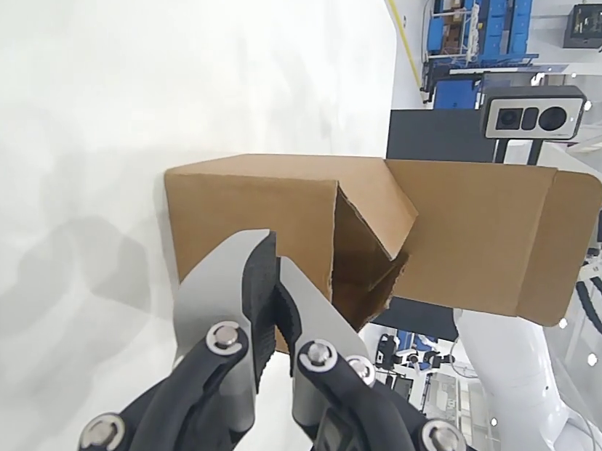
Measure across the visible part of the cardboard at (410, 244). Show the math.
True span ≈ 19.4 cm
Opposite edges: (172, 235), (585, 252)
Apparent span = √((585 − 172)² + (252 − 235)²) = 413 px
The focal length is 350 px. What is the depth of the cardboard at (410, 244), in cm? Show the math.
Depth = focal length × true span / apparent span = 350 × 19.4 / 413 = 16.4 cm
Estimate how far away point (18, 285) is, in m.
0.110
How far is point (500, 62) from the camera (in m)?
6.194
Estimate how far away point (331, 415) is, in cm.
7.6
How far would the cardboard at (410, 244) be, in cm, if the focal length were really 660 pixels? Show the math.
Depth = focal length × true span / apparent span = 660 × 19.4 / 413 = 31.0 cm
